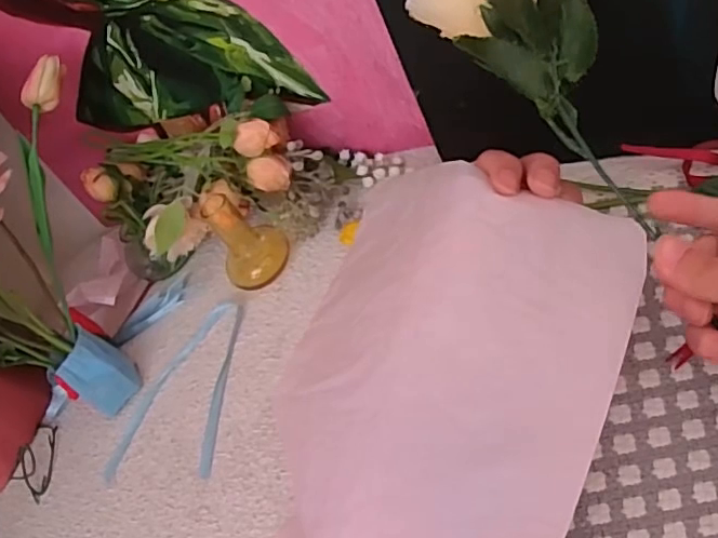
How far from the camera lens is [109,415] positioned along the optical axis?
0.558 metres

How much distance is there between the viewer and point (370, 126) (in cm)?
57.1

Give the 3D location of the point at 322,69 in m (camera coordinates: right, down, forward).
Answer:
(-0.038, -0.159, 0.522)

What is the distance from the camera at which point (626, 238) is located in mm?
325

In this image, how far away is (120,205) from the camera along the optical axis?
0.573 meters

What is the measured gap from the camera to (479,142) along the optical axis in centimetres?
49.9

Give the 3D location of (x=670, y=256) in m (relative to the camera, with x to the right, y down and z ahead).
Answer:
(0.145, -0.009, 0.291)

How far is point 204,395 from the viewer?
1.683ft

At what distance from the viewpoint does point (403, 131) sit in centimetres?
56.6

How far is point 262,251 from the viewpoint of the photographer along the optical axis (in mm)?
553

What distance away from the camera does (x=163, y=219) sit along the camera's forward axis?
526mm

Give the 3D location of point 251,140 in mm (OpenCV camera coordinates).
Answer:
(-89, -101, 515)
